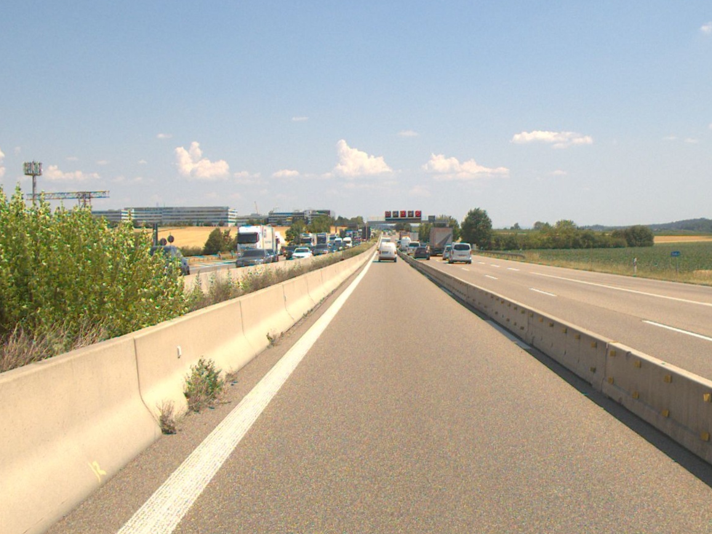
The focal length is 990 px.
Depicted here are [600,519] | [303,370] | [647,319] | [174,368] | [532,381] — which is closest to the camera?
[600,519]

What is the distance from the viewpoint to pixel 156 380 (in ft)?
28.6

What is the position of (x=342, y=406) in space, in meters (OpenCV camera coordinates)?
(-0.13, 1.31, 9.81)

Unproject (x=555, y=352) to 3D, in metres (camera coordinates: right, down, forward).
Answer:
(2.86, 1.17, 14.15)

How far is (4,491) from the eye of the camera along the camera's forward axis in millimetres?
5201

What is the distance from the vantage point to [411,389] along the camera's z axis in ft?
36.1

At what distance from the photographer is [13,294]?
8.85m

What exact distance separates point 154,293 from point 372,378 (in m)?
3.30

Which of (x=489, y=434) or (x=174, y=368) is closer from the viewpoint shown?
(x=489, y=434)

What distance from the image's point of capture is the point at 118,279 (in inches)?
373

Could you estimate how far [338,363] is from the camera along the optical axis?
44.6 feet

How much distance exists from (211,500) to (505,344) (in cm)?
1059

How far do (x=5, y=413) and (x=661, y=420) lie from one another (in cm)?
561

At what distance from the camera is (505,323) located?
19923 millimetres

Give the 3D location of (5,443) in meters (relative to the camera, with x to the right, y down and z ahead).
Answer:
(-1.81, 0.87, 5.28)

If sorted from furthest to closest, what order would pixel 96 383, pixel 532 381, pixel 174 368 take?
pixel 532 381 > pixel 174 368 > pixel 96 383

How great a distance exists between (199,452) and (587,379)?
5.68 meters

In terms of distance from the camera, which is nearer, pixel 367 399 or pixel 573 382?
pixel 367 399

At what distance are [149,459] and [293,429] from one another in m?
1.57

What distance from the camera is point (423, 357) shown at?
47.2 ft

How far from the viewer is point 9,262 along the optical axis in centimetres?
923

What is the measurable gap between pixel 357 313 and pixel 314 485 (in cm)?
1745

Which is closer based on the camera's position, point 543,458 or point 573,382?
point 543,458
